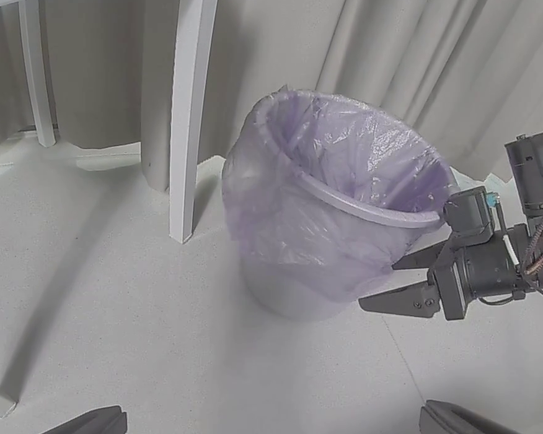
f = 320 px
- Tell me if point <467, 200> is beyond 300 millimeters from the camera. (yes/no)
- no
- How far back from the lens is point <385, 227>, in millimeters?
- 275 millimeters
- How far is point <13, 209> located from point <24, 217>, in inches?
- 1.3 inches
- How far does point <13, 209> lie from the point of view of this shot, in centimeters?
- 44.4 centimeters
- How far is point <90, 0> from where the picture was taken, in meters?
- 0.379 meters
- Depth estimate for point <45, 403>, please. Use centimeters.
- 27.1 centimeters
